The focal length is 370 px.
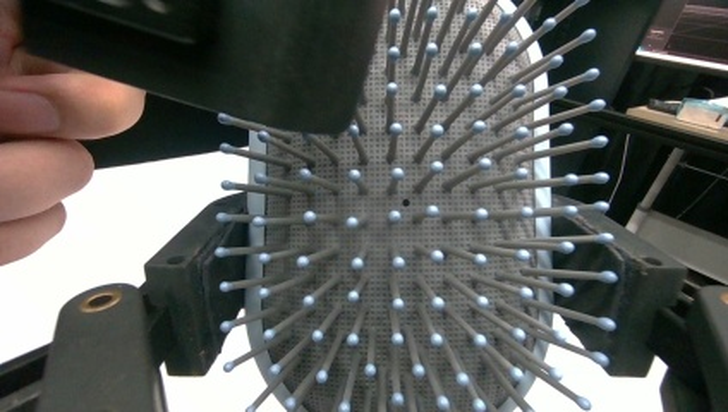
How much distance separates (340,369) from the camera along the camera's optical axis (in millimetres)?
82

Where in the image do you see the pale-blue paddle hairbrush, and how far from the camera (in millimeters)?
(404, 258), 87 millimeters

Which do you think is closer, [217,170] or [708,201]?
[217,170]

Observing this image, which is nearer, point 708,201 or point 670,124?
point 670,124

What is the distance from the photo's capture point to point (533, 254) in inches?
3.36

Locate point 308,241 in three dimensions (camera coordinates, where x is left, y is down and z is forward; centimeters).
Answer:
(1.3, 0.8, 8.6)

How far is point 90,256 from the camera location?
289mm

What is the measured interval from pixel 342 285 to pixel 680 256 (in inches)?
68.58

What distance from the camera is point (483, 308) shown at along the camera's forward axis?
0.074m

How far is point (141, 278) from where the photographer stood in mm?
277

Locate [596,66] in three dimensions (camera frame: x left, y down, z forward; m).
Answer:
(-0.856, -0.513, 1.359)

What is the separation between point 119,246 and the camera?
305 mm

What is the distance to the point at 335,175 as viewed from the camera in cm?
8.5

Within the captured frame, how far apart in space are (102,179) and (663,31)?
1622 mm

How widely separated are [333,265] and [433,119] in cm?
4.1

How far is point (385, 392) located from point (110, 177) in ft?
1.405

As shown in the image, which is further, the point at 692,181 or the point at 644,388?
the point at 692,181

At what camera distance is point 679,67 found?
1.236 m
